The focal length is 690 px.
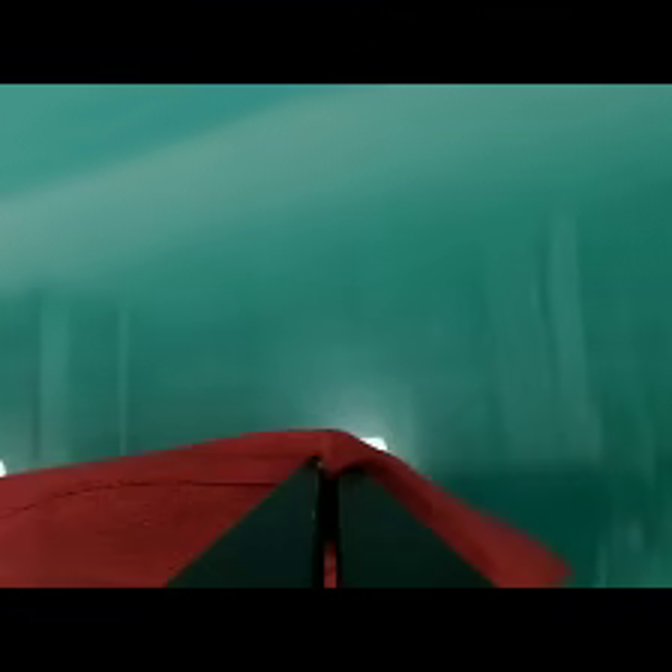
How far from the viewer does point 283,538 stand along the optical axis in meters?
0.120

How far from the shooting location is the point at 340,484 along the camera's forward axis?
14.6cm

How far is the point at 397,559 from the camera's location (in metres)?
0.110

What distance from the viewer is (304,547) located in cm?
12.1

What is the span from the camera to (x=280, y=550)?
0.115 m

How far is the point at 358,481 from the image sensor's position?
148mm

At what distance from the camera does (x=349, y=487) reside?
0.474 ft

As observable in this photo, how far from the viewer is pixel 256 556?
0.369 ft
